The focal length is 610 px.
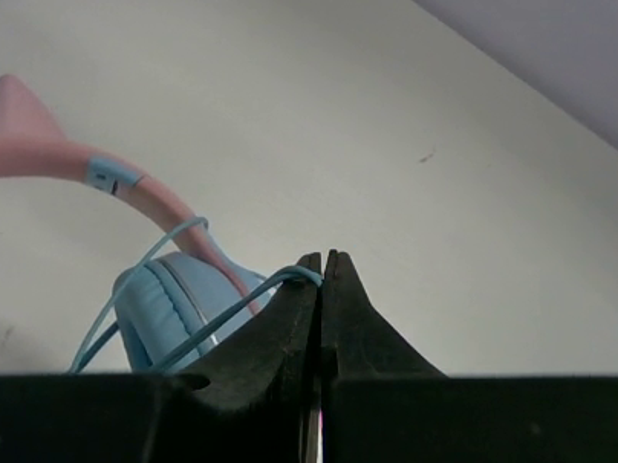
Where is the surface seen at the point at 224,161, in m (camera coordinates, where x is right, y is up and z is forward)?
(-0.069, 0.058, 0.498)

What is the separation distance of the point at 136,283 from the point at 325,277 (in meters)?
0.156

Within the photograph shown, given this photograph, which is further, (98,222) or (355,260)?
(355,260)

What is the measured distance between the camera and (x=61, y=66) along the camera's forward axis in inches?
18.49

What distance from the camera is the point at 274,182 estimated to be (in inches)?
20.10

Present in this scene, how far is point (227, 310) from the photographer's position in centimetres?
24.3

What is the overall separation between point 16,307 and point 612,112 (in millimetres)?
648

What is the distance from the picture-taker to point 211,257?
0.274 meters

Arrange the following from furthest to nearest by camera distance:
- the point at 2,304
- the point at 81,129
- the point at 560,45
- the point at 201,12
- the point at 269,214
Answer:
1. the point at 560,45
2. the point at 201,12
3. the point at 269,214
4. the point at 81,129
5. the point at 2,304

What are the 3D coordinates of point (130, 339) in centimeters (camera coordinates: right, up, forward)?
(-7.5, -4.5, 26.3)

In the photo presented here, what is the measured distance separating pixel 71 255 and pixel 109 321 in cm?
5.3

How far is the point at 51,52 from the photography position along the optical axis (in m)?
0.470

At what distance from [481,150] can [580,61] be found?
167 mm

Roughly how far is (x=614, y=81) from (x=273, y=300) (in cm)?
67.3

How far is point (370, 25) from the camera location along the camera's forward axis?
24.49 inches

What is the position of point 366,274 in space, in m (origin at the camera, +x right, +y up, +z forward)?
(0.049, -0.036, 0.514)

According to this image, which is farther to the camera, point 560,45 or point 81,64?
point 560,45

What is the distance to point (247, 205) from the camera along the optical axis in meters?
0.493

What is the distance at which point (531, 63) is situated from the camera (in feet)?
2.228

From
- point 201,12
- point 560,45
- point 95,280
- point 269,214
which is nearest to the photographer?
point 95,280

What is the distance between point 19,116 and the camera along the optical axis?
264 mm

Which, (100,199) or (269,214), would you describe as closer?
(100,199)

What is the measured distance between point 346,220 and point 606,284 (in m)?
0.307
